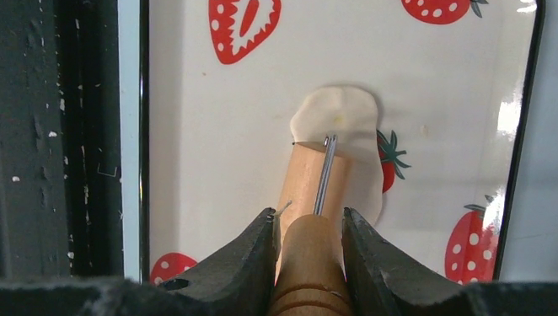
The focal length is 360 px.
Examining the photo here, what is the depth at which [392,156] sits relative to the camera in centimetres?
26.2

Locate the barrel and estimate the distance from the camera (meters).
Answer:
(308, 182), 0.225 meters

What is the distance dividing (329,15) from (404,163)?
0.12 meters

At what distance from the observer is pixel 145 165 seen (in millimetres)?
243

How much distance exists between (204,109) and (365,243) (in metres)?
0.18

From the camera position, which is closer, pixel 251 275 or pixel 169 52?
pixel 251 275

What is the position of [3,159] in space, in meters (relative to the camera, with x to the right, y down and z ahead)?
(-0.178, 0.001, 0.251)

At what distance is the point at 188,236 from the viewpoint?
0.863ft

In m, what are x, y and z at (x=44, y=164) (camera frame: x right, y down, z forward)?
(-0.154, 0.005, 0.253)

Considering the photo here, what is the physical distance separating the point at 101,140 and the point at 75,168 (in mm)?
26

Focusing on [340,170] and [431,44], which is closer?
[340,170]

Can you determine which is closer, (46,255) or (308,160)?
(308,160)

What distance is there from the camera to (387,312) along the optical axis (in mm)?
68

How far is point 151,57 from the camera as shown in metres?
0.24

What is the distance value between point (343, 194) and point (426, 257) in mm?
102

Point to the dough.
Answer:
(340, 118)

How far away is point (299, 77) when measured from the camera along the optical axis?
0.25 meters

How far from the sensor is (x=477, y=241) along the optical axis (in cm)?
27.2

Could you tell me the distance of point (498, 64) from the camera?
0.26 metres
